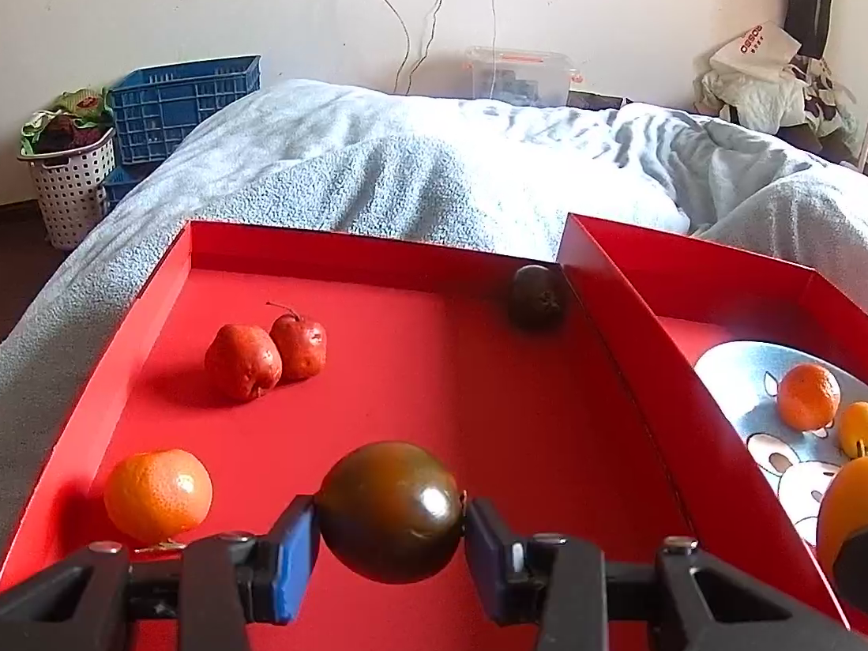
**Toward which side of the frame must the blue crate at [159, 103] be moved to get to the big red tray at [589, 427]? Select left or right.
[A] left
[B] right**
B

**In the frame, is the dark brown-green tomato at [387, 506] to the right or to the left of the big red tray at [589, 427]?
[A] right
[B] left**
B

**Is the big red tray at [589, 427] farther from or closer to the camera than the dark brown-green tomato at [387, 506]? State which.
[A] farther
[B] closer**
A

